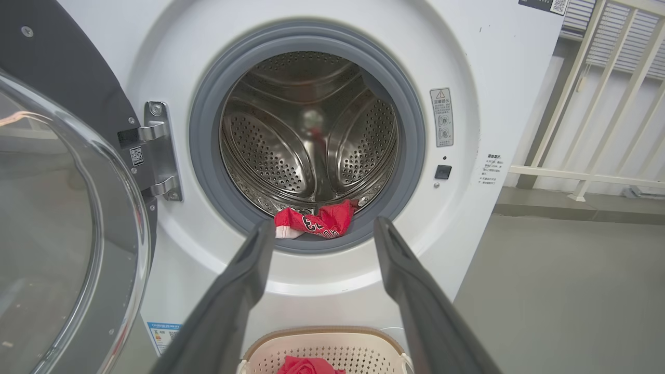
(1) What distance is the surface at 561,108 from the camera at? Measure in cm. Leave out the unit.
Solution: 131.5
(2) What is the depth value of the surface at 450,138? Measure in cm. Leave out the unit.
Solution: 37.0
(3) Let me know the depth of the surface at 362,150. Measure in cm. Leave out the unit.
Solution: 73.0
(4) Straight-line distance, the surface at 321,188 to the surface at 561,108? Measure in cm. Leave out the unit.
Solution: 144.8
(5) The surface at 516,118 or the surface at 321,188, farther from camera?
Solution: surface at 321,188
